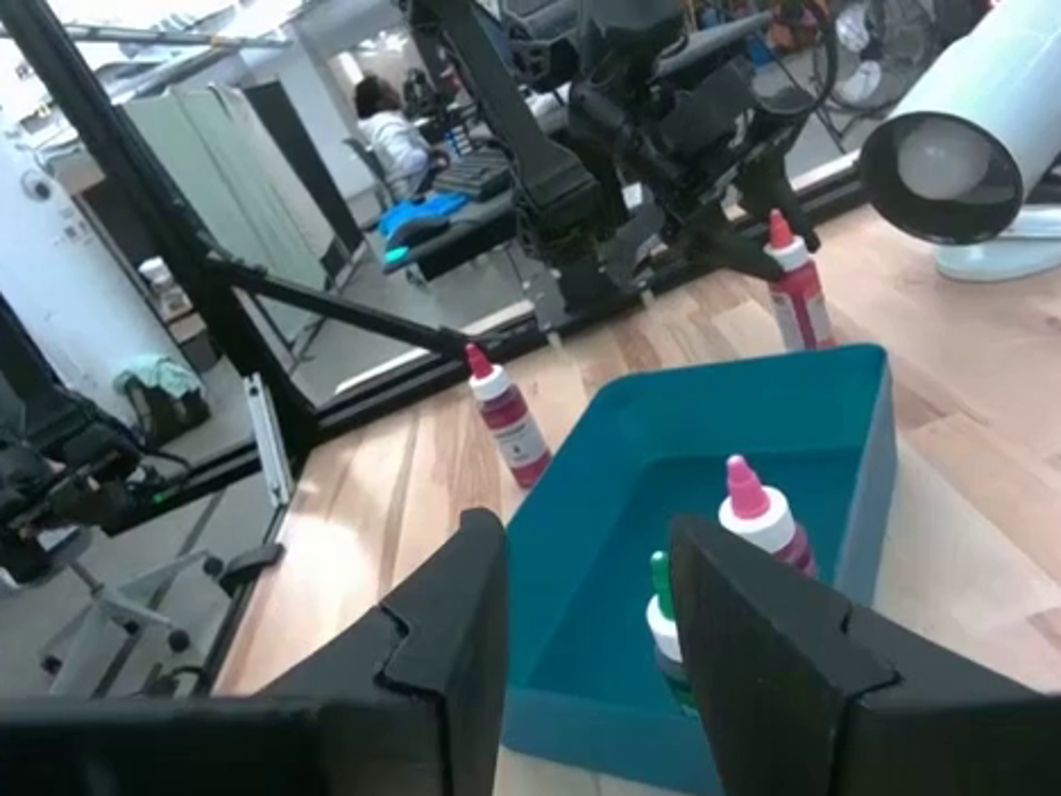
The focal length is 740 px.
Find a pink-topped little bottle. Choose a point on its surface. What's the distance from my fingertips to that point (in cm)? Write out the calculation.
Where the fingertips would meet: pixel (591, 538), depth ≈ 10.9 cm
Pink-topped little bottle: pixel (756, 518), depth ≈ 28.9 cm
Ahead = object depth - fingertip depth = 28.9 - 10.9 = 18.0 cm
Right of the fingertips ≈ 8.2 cm
Down from the fingertips ≈ 2.3 cm
Straight-line distance = sqrt(ahead^2 + right^2 + down^2) = sqrt(18.0^2 + 8.2^2 + 2.3^2) = 19.9 cm
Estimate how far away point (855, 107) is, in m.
3.631
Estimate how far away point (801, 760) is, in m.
0.066
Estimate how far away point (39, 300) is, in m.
3.898
